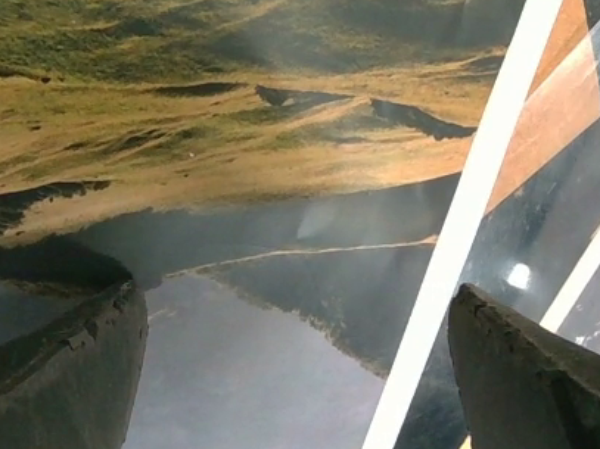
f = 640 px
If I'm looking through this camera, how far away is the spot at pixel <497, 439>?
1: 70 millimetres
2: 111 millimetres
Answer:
2
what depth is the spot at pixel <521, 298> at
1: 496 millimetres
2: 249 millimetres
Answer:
2
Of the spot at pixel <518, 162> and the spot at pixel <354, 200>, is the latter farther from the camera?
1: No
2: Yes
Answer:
1
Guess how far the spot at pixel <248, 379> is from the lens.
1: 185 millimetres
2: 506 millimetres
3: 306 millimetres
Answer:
1
